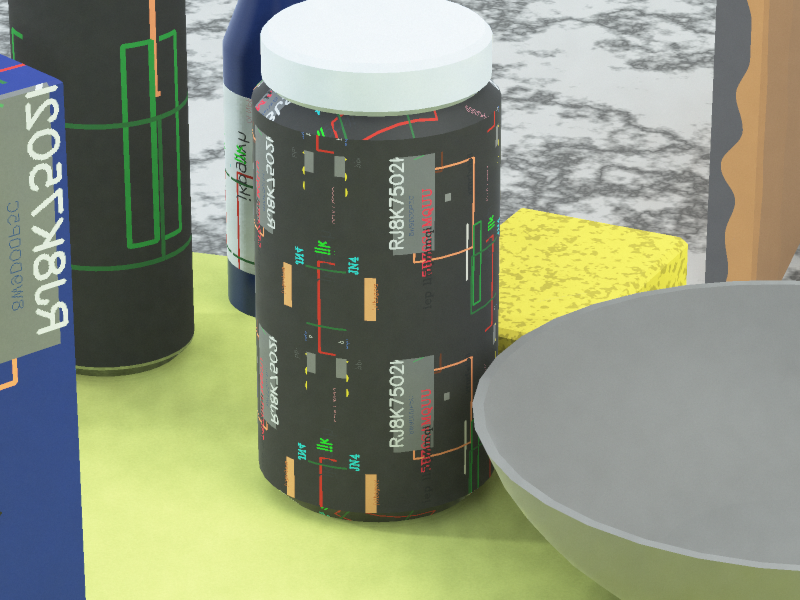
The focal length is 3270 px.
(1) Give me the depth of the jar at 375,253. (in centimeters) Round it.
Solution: Roughly 88 centimetres.
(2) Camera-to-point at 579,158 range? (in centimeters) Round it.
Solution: Roughly 322 centimetres.
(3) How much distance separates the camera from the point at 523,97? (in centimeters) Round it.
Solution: Roughly 337 centimetres.
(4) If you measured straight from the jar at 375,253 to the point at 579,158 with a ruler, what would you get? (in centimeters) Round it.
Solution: Roughly 235 centimetres.
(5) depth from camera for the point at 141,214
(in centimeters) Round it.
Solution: Roughly 99 centimetres.
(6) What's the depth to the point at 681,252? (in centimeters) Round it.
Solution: Roughly 101 centimetres.
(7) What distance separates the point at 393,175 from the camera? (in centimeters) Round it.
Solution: Roughly 87 centimetres.
